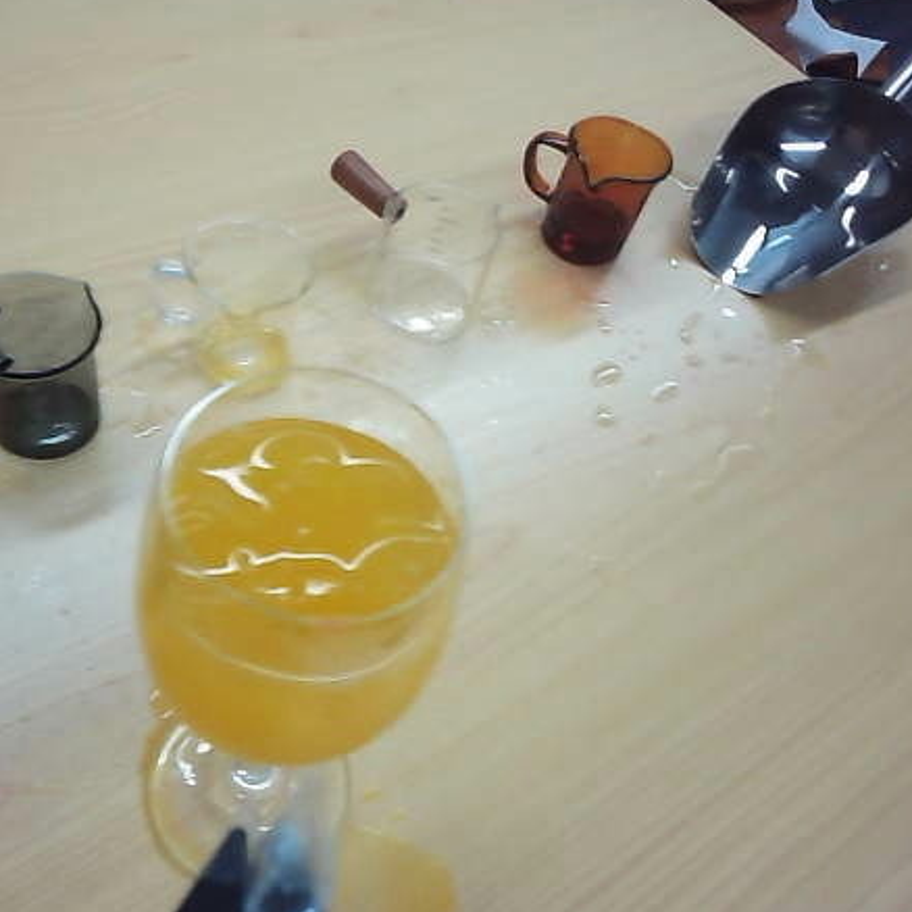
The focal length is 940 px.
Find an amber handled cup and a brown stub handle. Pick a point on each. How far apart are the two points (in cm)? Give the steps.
Amber handled cup: at (615, 163), depth ~ 53.5 cm
Brown stub handle: at (357, 175), depth ~ 50.1 cm
Gap in the image plane ~ 14.7 cm
Depth gap = 53.5 - 50.1 = 3.4 cm
Straight-line distance = sqrt(gap in the image plane**2 + depth gap**2) = sqrt(14.7**2 + 3.4**2) = 15.1 cm
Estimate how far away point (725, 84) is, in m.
0.69
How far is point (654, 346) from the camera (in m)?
0.52
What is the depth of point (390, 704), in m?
0.22
